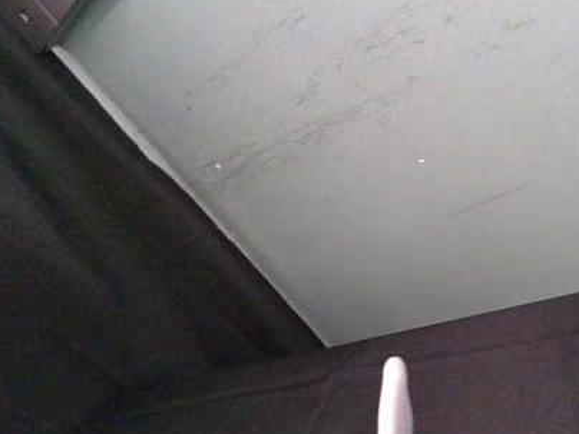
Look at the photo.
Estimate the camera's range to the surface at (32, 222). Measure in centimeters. ~93.7 centimeters
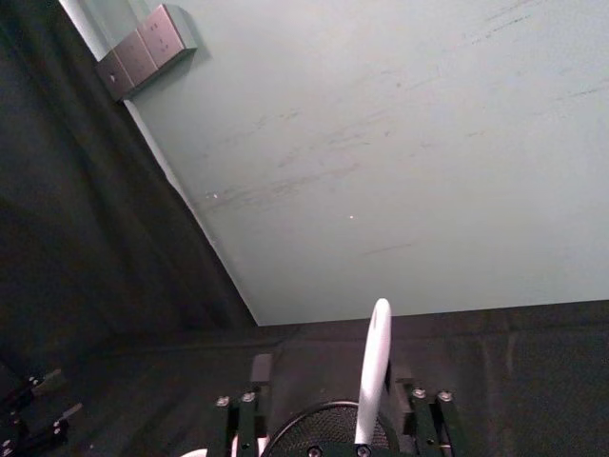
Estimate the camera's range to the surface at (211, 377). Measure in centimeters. ~53.4 centimeters
